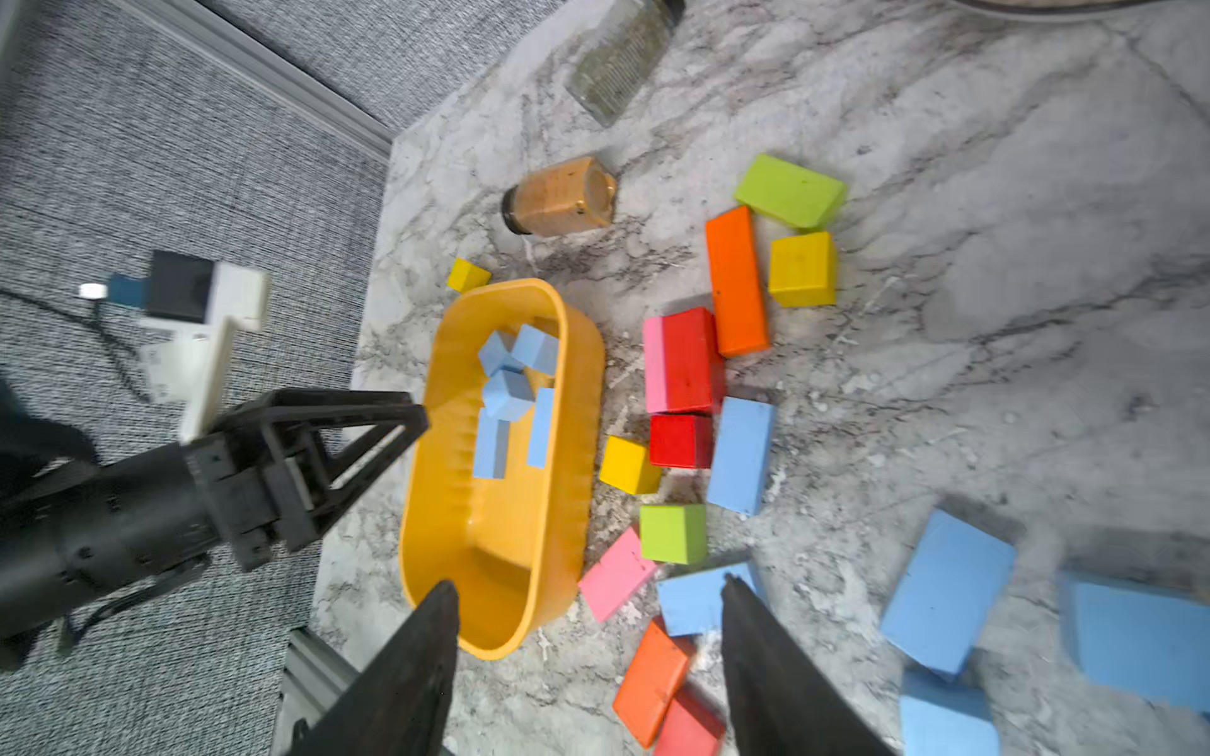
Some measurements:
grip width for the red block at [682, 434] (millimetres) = 39
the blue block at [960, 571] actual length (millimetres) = 60
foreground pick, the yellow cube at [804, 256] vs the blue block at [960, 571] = blue block
